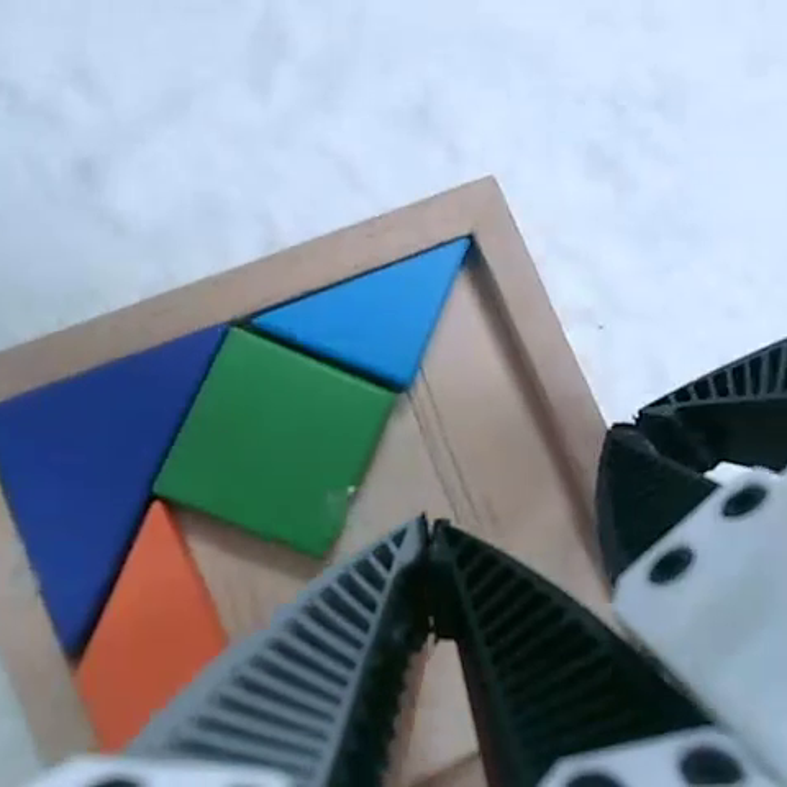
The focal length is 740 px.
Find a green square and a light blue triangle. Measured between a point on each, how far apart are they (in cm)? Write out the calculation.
Green square: pixel (276, 436), depth ≈ 15.2 cm
Light blue triangle: pixel (374, 310), depth ≈ 16.0 cm
Offset across the image ≈ 3.3 cm
Depth offset = 16.0 - 15.2 = 0.8 cm
Distance = sqrt(offset across the image^2 + depth offset^2) = sqrt(3.3^2 + 0.8^2) = 3.4 cm
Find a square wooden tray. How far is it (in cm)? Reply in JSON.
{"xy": [530, 310], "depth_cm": 17.1}
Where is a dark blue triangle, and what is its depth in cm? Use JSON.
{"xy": [79, 459], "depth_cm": 15.0}
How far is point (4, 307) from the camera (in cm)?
15.6
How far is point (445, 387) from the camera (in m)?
0.164
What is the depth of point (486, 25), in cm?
18.0
